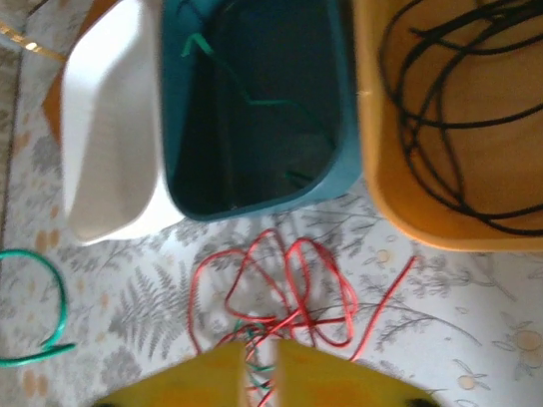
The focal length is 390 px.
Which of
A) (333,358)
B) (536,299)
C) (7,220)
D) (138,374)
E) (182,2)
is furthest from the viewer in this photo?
(7,220)

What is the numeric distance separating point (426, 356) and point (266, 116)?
22.5 cm

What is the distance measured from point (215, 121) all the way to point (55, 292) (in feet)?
1.162

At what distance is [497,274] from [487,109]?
10.0 centimetres

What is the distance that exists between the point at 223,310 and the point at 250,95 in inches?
7.79

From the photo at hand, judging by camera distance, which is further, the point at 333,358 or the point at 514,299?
the point at 514,299

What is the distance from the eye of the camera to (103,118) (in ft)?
1.568

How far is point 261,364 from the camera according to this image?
31.6cm

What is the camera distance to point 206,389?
69 millimetres

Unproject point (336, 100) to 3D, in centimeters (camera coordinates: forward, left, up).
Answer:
(30.5, -5.0, 8.0)

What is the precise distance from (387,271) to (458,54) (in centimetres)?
14.6

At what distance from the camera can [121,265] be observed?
444 millimetres

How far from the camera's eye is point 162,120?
327 mm

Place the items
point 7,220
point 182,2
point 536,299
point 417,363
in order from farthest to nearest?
point 7,220 > point 182,2 > point 417,363 > point 536,299

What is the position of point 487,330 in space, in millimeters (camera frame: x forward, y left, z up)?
(230, -127, -75)

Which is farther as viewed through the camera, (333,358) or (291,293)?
(291,293)

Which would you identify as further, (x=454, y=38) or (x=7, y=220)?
(x=7, y=220)

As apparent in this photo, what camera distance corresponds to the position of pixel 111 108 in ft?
1.598

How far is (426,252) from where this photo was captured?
256mm

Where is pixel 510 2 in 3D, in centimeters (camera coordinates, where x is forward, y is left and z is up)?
(24.2, -14.5, 12.2)

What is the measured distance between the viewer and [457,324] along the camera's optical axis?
239 millimetres

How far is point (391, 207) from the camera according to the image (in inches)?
8.17

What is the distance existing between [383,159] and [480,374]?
13.9 centimetres
